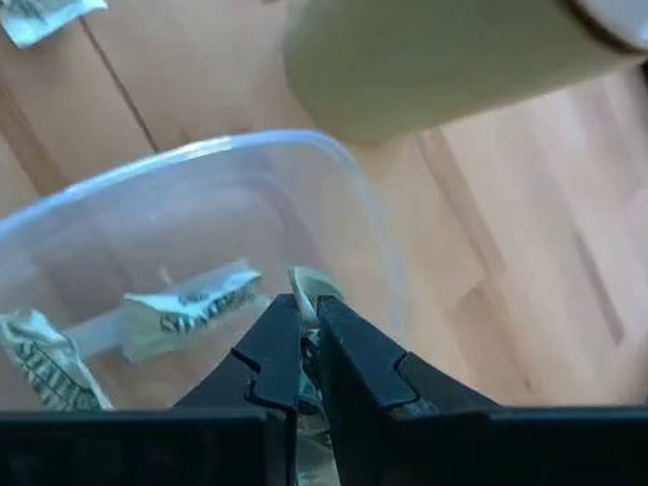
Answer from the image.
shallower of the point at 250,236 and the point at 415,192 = the point at 250,236
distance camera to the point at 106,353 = 15.2 cm
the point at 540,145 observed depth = 29.3 cm
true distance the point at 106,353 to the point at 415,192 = 16.1 cm
